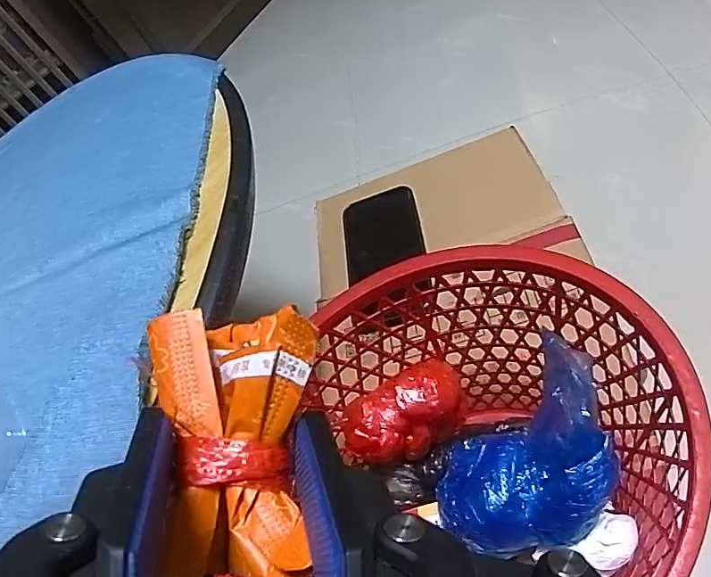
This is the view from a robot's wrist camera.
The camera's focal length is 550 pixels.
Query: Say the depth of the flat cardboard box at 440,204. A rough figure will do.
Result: The flat cardboard box at 440,204 sits about 20 inches away.
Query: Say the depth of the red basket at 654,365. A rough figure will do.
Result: The red basket at 654,365 sits about 9 inches away.
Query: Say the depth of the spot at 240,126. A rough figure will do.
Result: The spot at 240,126 sits about 16 inches away.
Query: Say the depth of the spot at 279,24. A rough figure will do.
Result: The spot at 279,24 sits about 84 inches away.
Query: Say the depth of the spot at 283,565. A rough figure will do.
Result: The spot at 283,565 sits about 4 inches away.
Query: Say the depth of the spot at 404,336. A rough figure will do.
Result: The spot at 404,336 sits about 13 inches away.
